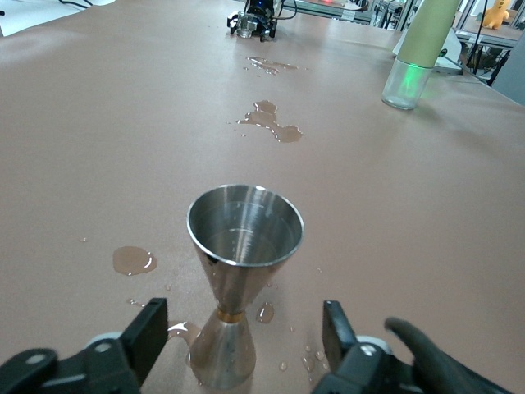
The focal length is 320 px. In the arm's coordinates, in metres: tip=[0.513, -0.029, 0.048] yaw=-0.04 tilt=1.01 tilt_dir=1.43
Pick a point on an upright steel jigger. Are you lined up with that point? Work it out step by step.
Upright steel jigger: at (242, 272)
Where the gripper would land if lowered straight down: (243, 327)
Gap right in the image ≈ -0.005 m
Gap up in the image ≈ -0.014 m, after correcting for the viewing angle (in raw pixels, the point is above the landing spot)
Image right, in the arm's axes = (cos(yaw), sin(yaw)) = (cos(-0.04), sin(-0.04)) = (0.999, -0.040)
Image up, in the arm's axes = (-sin(yaw), cos(yaw)) = (0.040, 0.999)
Move = gap right × image right + gap up × image up = -0.005 × (0.999, -0.040) + (-0.014) × (0.040, 0.999) = (-0.006, -0.014) m
Target = tip + move = (0.513, -0.029) + (-0.006, -0.014) = (0.507, -0.043) m
Distance to move = √((-0.006)² + (-0.014)²) = 0.015 m
Lined up (within 0.02 m)? 0.015 < 0.02, so yes
